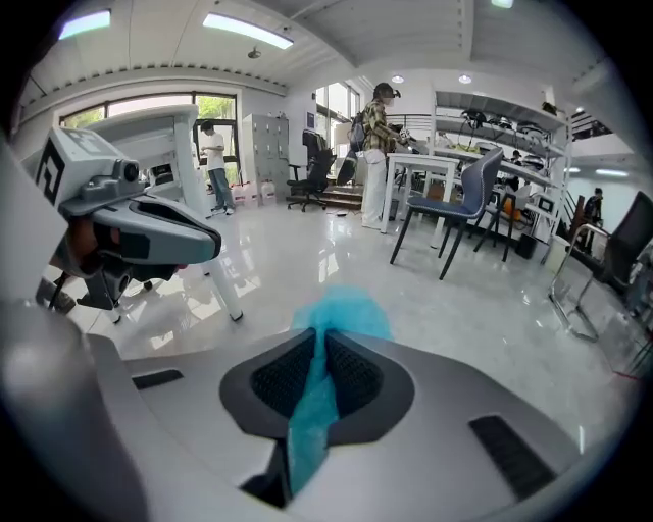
quick check: the point at (397, 256) or the point at (411, 327) closer to cam? Return JSON.
=> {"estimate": "point at (411, 327)"}
Camera distance of the point at (291, 210) in centimeters? Return JSON.
=> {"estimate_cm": 248}
From where this photo was taken, how far away is the point at (347, 240) in centimeters? Return JSON.
=> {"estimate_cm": 138}
Is the point at (218, 150) further away from the camera than the point at (245, 230)? Return JSON.
=> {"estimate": true}
